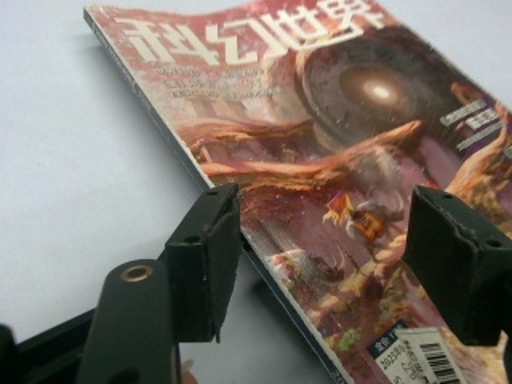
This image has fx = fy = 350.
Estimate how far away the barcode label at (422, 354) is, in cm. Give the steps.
Real size ≈ 2.1 cm
Endpoints: (372, 354), (450, 354)
Size in the image = 450 - 372 = 78 px
Distance from the camera = focal length × real size / size in the image = 350 × 2.1 / 78 = 9.4 cm
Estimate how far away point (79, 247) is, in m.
0.116
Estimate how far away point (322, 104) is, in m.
0.178
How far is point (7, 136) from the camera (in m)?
0.137
